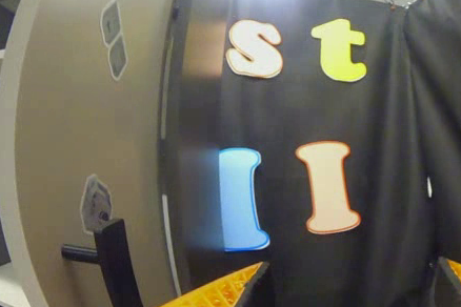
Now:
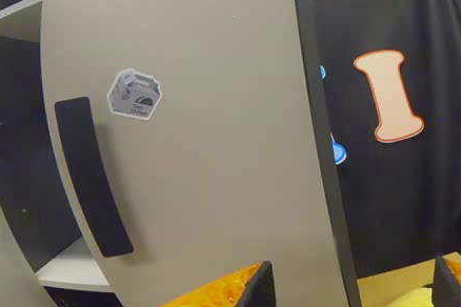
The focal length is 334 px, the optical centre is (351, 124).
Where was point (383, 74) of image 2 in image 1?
[325, 166]
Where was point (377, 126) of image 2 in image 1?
[310, 217]
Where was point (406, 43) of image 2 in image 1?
[357, 135]
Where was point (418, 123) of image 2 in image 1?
[354, 218]
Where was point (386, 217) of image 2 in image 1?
[309, 305]
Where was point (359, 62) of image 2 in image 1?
[301, 151]
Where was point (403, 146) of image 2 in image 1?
[336, 238]
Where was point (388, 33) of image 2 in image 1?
[339, 122]
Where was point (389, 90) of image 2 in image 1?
[329, 183]
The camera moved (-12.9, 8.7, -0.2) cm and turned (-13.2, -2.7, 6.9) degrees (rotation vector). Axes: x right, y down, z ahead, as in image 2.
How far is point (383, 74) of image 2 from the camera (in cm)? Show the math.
In image 1: (325, 166)
Lens distortion: too large to triangulate
Estimated depth ≈ 102.1 cm
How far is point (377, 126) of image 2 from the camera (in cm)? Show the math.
In image 1: (310, 217)
Lens distortion: too large to triangulate
Estimated depth ≈ 99.0 cm
